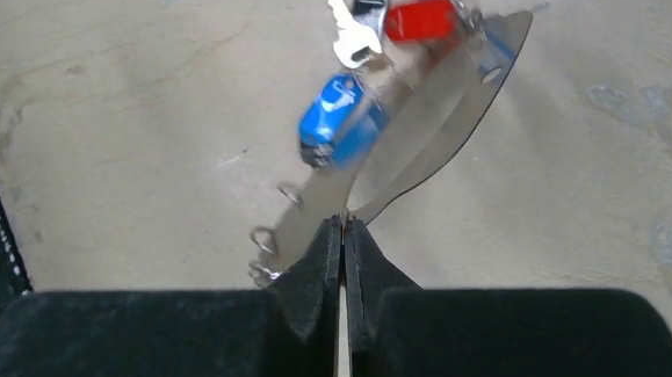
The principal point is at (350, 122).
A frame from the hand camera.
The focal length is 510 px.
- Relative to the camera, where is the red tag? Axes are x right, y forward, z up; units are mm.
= 40, 282, 57
